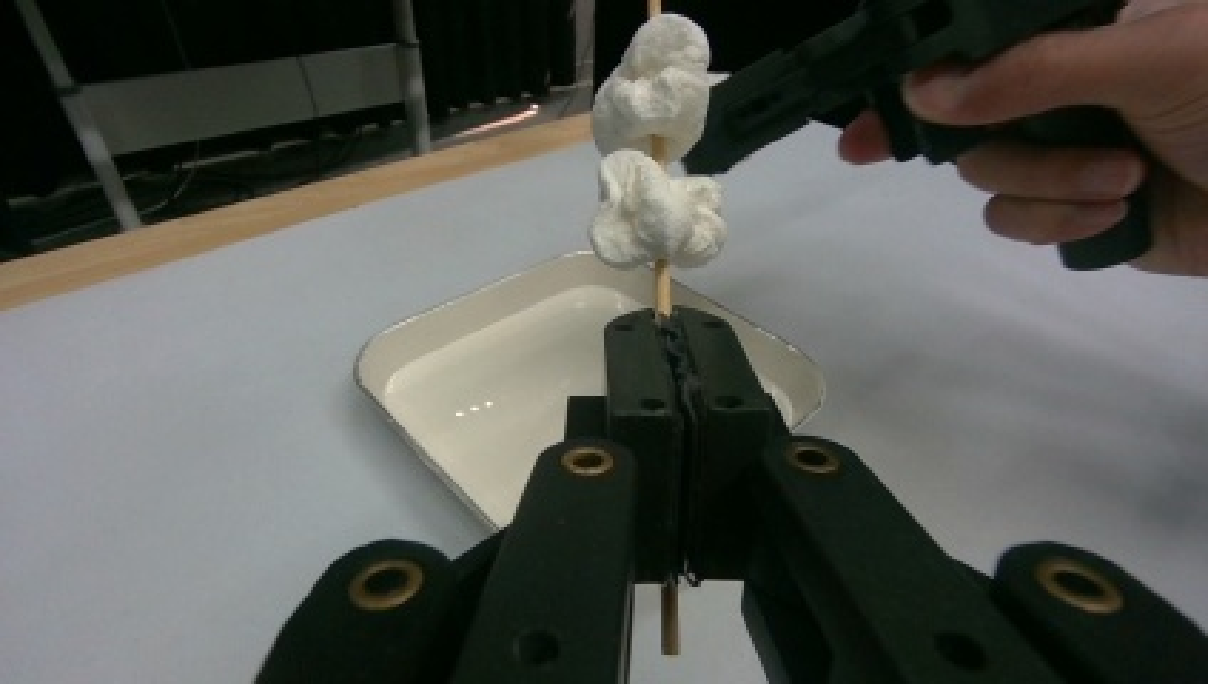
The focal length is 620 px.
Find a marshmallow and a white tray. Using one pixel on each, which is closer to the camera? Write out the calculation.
Marshmallow: pixel (651, 98), depth ≈ 9.2 cm
White tray: pixel (471, 371), depth ≈ 27.2 cm
Compare the depths: 9.2 < 27.2
Answer: marshmallow
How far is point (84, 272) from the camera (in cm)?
35.6
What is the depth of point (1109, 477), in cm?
24.3
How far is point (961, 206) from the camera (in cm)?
43.3
